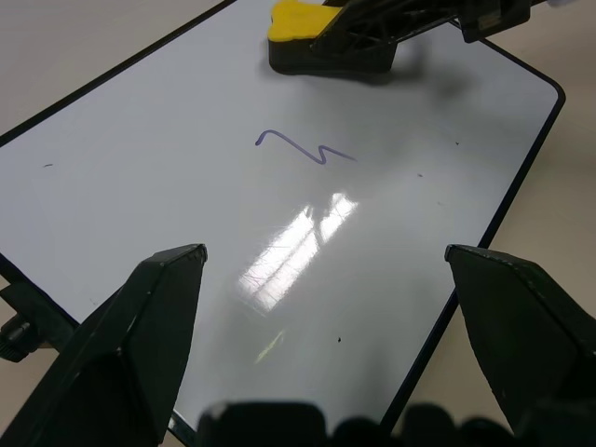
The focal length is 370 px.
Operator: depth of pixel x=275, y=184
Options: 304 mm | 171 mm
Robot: 171 mm
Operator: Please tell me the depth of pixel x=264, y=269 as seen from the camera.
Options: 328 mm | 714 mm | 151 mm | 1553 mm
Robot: 151 mm
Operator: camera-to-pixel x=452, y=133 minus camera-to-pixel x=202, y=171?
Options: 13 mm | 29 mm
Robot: 29 mm
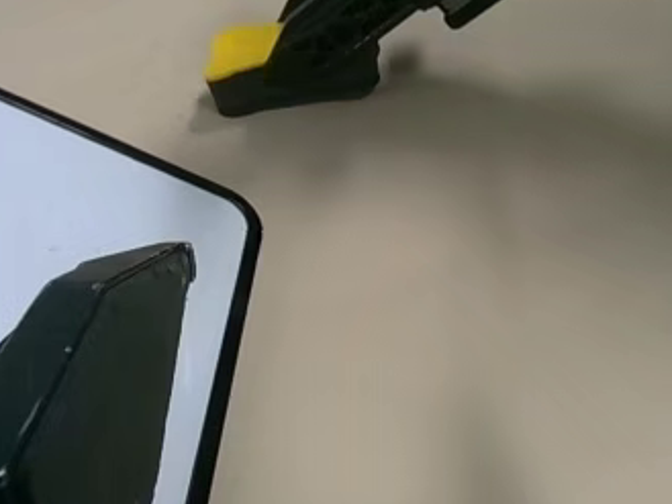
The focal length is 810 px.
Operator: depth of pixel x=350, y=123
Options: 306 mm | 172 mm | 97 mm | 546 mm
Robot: 306 mm
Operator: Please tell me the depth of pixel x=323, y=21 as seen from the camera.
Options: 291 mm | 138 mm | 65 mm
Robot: 291 mm
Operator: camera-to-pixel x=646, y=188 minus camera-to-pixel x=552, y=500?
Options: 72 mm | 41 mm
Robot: 72 mm
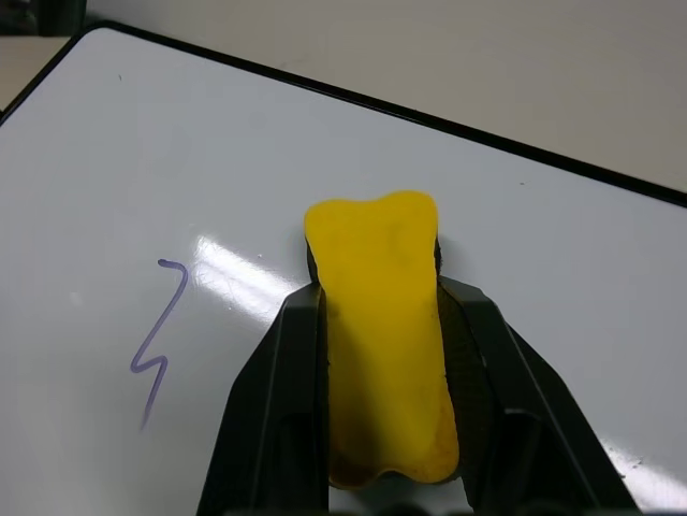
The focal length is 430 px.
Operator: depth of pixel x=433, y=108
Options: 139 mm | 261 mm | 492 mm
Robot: 139 mm
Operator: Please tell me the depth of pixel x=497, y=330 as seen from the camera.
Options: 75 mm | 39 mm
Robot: 75 mm
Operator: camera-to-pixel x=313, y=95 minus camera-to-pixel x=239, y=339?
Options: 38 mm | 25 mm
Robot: 25 mm
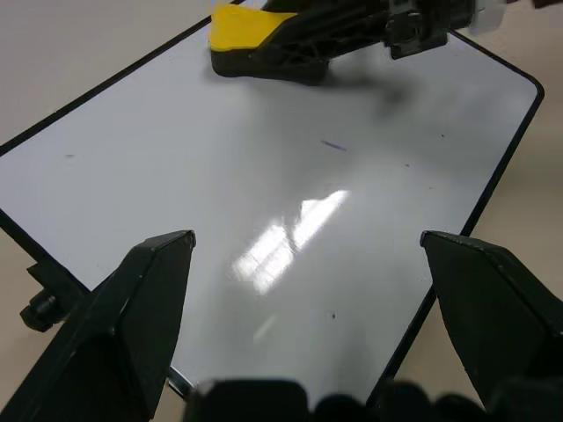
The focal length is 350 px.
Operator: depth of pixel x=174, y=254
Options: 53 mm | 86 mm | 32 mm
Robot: 86 mm
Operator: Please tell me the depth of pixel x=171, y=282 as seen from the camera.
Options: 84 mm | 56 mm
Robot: 84 mm
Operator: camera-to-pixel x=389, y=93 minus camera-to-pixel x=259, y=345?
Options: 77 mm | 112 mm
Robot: 77 mm
